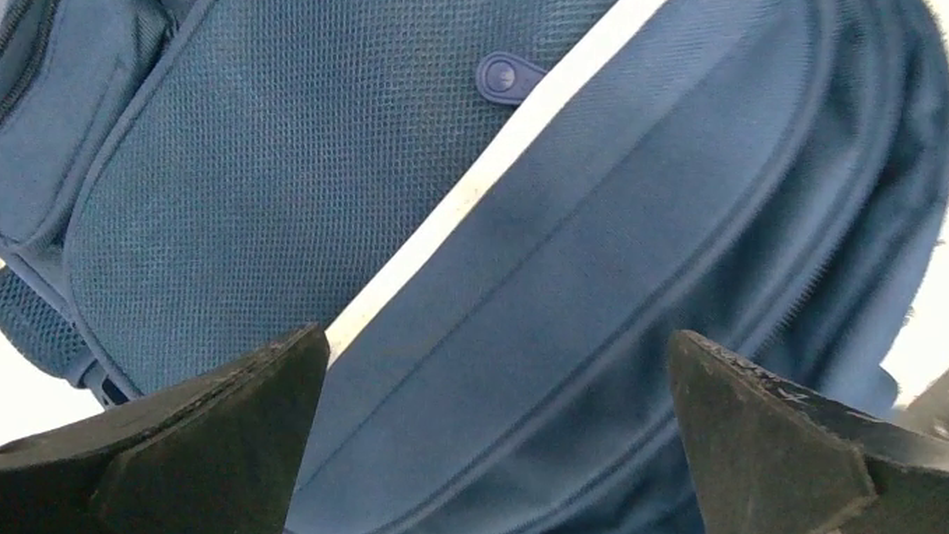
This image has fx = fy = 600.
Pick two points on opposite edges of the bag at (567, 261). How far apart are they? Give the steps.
Physical size ≈ 31.2 cm
Endpoints: (6, 261), (925, 261)
Apparent size = 925 - 6 = 919 px
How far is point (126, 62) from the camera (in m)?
0.191
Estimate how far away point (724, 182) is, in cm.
15.3
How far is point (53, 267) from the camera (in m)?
0.218
